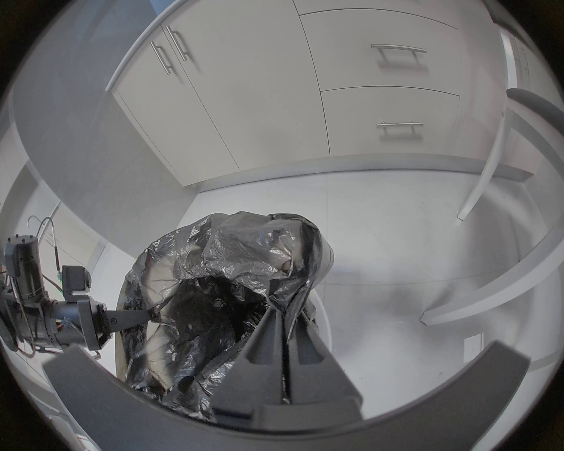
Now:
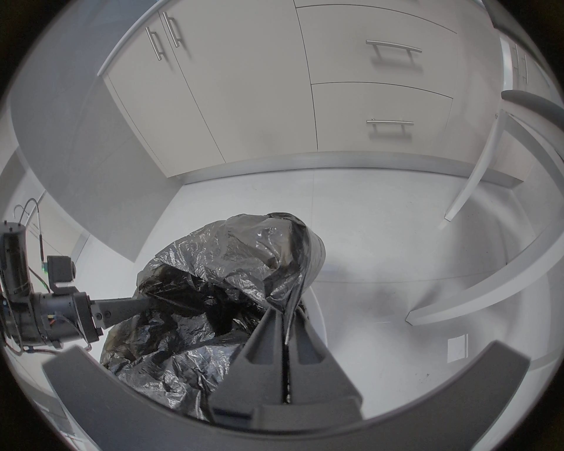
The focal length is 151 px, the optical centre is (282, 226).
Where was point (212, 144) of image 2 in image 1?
[226, 153]
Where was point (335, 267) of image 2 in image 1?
[350, 269]
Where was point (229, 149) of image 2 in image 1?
[243, 157]
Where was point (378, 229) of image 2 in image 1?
[392, 231]
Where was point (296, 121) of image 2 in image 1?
[308, 127]
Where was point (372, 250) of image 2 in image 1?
[386, 252]
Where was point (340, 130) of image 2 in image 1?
[351, 134]
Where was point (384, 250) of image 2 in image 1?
[399, 251]
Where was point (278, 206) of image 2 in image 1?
[290, 210]
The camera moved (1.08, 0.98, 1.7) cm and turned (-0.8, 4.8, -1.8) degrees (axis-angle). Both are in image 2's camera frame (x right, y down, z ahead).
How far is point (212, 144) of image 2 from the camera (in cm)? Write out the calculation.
In image 1: (226, 153)
Lens distortion: too large to triangulate
Depth by eye ≈ 52.1 cm
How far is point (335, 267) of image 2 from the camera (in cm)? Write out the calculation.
In image 1: (350, 269)
Lens distortion: too large to triangulate
Depth by eye ≈ 36.1 cm
